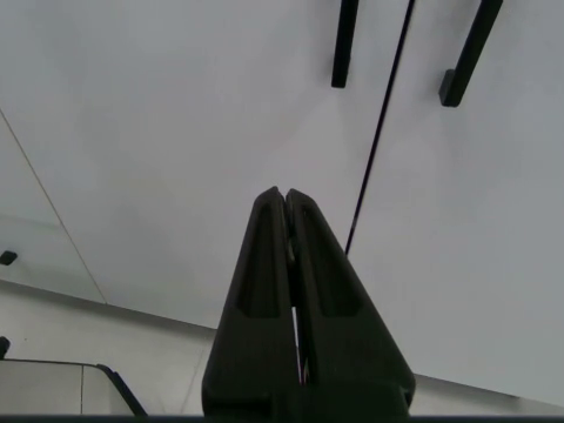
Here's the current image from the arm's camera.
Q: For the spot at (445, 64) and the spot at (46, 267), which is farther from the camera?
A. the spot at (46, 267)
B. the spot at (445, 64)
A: A
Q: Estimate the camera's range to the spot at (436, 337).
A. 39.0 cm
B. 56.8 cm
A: B
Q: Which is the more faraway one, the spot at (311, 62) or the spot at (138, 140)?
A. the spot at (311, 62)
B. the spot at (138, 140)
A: B
